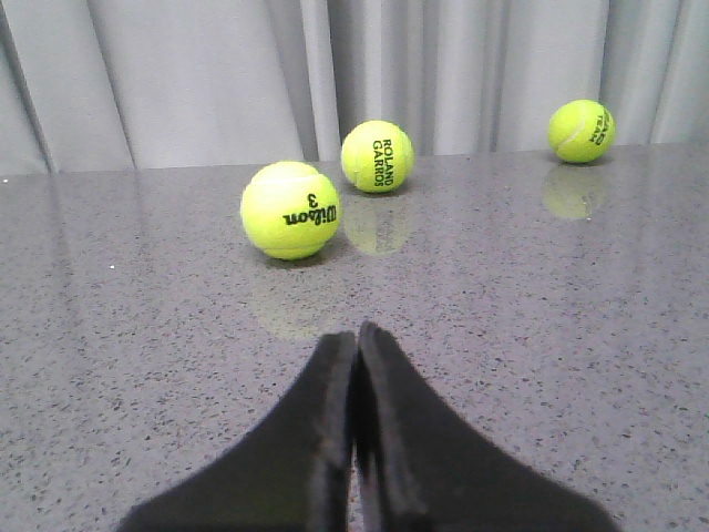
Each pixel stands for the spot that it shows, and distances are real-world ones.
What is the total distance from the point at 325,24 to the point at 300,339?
42.1 centimetres

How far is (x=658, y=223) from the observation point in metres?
0.418

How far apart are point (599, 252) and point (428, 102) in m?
0.331

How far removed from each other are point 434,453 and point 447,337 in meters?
0.217

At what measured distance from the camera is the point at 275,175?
356mm

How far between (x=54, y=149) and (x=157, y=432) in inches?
19.91

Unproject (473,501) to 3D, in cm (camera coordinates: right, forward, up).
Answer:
(1.3, 6.0, -2.9)

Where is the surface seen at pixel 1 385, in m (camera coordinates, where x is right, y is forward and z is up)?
(-0.170, 0.263, -0.069)

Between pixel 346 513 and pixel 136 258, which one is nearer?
pixel 346 513

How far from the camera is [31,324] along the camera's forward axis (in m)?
0.315

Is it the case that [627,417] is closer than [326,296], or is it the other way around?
[627,417]

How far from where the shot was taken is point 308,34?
23.49 inches

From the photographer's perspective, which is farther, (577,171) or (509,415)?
(577,171)

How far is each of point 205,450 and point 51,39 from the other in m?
0.526

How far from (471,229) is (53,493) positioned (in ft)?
1.037

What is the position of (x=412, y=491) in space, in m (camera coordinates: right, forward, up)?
(0.007, 0.062, -0.029)

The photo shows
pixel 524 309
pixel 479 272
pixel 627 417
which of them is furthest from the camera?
pixel 479 272

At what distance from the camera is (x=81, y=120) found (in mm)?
610

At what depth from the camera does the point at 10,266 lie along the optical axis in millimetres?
395

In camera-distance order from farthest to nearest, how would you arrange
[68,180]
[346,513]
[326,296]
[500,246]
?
[68,180], [500,246], [326,296], [346,513]

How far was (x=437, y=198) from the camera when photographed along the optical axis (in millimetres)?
495

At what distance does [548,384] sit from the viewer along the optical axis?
0.808ft

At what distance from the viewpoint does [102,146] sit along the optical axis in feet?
2.055
